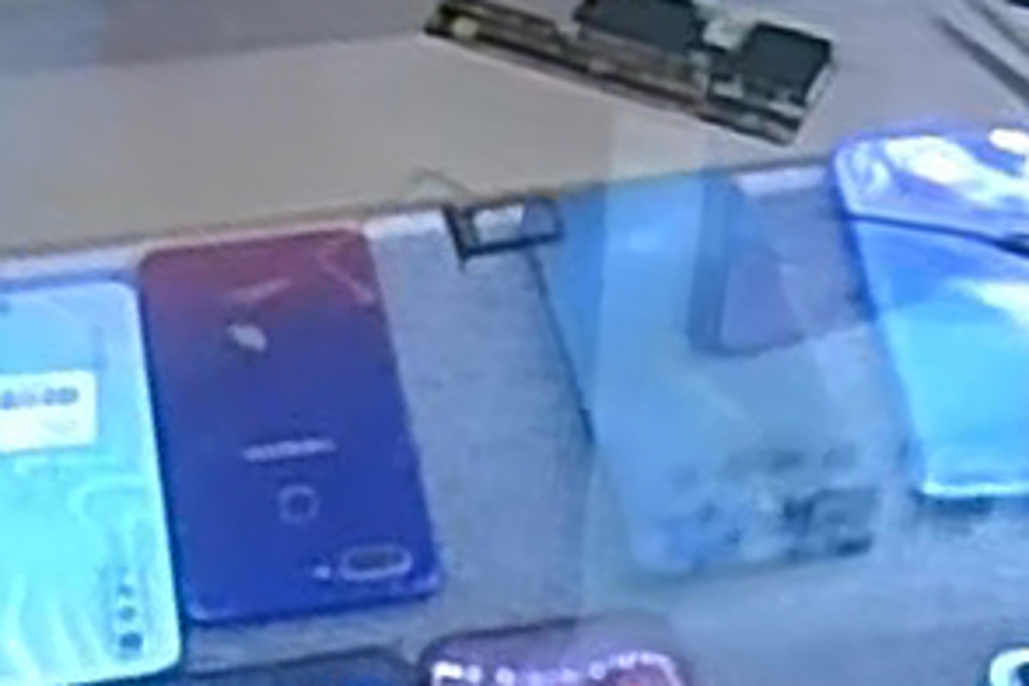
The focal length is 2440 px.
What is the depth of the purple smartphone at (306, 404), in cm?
73.5
